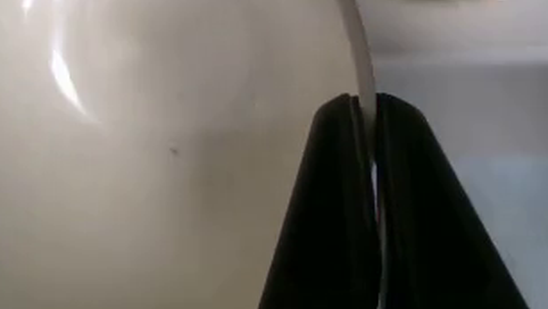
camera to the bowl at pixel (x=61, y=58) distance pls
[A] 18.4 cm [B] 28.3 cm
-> A
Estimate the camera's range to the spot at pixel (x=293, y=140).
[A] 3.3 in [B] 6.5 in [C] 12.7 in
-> B
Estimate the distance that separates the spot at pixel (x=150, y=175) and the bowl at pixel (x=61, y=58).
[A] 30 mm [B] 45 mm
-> B
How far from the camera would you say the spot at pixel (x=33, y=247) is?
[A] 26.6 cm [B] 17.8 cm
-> B
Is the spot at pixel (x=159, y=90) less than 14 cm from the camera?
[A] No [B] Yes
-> A
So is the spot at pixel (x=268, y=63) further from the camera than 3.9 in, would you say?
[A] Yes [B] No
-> A
